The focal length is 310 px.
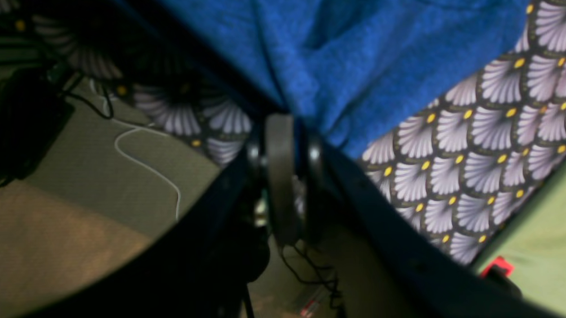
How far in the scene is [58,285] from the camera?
91.4cm

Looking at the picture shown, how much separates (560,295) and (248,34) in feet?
1.137

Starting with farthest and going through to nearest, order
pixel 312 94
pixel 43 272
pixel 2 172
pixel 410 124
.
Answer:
pixel 43 272
pixel 2 172
pixel 410 124
pixel 312 94

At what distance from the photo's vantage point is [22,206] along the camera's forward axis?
0.827 m

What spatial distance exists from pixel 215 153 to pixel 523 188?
0.210 m

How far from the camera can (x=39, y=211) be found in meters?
0.842

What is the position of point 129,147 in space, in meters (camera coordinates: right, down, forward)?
(-0.411, -0.032, 0.846)

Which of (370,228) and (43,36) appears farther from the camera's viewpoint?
(43,36)

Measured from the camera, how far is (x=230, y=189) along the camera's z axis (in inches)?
3.23

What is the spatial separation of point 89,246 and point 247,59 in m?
1.000

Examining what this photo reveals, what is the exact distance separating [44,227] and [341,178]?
1036mm

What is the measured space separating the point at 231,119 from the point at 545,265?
11.09 inches

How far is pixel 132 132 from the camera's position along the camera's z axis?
0.835 meters

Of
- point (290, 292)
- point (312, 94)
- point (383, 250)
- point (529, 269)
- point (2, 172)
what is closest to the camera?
point (383, 250)

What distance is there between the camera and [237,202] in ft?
0.257

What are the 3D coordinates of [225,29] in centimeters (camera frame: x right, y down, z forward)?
(-2.1, -4.7, 11.4)

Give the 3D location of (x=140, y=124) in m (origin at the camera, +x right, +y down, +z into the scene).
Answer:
(-0.377, -0.092, 0.837)

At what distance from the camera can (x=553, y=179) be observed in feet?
0.694

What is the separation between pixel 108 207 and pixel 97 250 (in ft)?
0.459

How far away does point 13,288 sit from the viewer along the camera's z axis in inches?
34.73

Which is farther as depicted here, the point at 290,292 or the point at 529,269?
the point at 290,292

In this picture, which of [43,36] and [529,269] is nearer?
[43,36]

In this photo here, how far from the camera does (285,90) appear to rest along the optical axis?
0.116 metres
